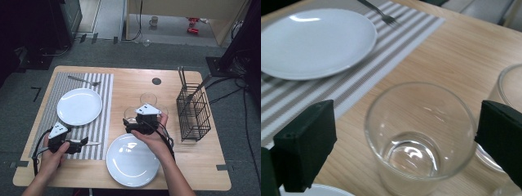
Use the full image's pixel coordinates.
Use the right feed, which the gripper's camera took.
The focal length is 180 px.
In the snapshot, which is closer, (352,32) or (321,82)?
(321,82)

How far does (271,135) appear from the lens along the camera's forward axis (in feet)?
0.67

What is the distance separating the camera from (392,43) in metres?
0.32

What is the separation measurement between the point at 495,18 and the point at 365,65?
1911 mm

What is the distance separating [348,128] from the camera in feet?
0.69

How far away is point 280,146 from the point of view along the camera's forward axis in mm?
62

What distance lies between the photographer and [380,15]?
1.242 ft

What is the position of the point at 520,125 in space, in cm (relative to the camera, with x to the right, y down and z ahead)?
(4.6, 1.0, 6.4)

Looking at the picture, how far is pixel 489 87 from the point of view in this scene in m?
0.25

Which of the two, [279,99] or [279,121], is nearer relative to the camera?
[279,121]

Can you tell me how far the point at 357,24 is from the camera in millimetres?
334

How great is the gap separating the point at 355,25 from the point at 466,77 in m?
0.22

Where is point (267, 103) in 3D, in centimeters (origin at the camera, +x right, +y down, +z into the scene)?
(-16.3, 0.7, 23.2)

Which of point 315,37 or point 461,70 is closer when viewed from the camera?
point 461,70

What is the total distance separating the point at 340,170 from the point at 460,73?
0.686 feet

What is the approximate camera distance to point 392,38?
1.064ft

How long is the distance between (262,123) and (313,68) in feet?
0.33
